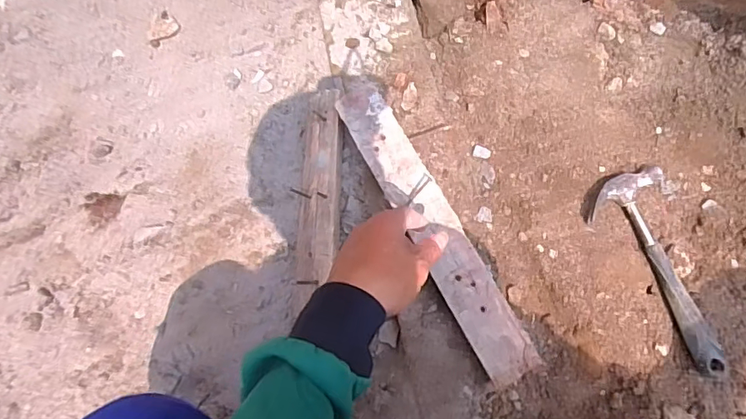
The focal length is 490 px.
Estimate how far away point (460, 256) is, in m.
0.567
